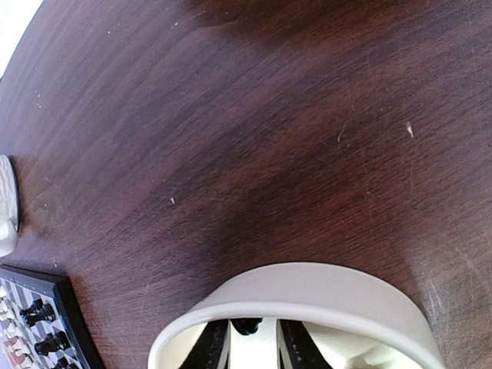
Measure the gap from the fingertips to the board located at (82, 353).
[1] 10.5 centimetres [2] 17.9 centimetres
[2]
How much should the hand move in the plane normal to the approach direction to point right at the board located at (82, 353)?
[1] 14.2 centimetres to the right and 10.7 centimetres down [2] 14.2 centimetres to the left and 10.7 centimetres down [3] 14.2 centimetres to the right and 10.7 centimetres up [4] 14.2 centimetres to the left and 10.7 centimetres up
[2]
